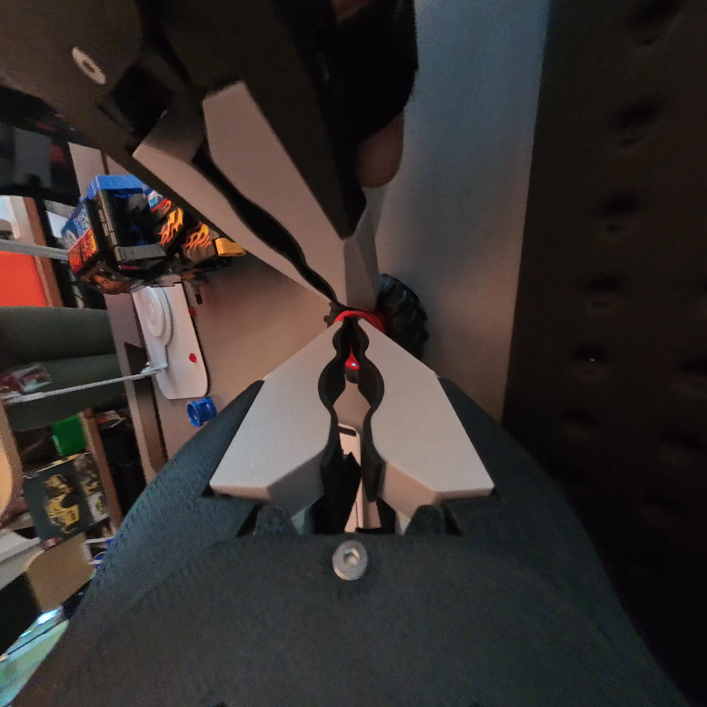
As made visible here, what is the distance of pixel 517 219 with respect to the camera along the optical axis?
116 mm

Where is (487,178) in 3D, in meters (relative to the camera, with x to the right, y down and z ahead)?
(0.054, -0.071, 0.119)

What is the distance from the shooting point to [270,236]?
0.11m

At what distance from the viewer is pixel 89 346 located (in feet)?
3.20

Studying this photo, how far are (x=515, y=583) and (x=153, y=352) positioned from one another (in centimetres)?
47.5

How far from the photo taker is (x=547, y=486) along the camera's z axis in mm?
64

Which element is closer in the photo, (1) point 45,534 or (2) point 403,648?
(2) point 403,648

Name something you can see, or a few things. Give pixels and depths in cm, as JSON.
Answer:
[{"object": "white card", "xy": [172, 344], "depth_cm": 36.6}, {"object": "loose blue hub", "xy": [200, 411], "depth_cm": 32.1}]

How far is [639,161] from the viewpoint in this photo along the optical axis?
0.260 feet

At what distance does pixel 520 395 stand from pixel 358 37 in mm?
115

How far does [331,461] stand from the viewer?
0.235 feet

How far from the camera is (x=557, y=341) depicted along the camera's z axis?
10.0 cm

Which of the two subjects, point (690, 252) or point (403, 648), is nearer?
point (403, 648)

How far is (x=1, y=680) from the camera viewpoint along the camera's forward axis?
3.13 m

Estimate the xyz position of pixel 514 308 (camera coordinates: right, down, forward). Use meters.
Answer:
(0.067, -0.019, 0.123)

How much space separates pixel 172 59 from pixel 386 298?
0.339 ft

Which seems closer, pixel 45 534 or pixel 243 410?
pixel 243 410

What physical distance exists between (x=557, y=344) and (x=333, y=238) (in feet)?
0.27
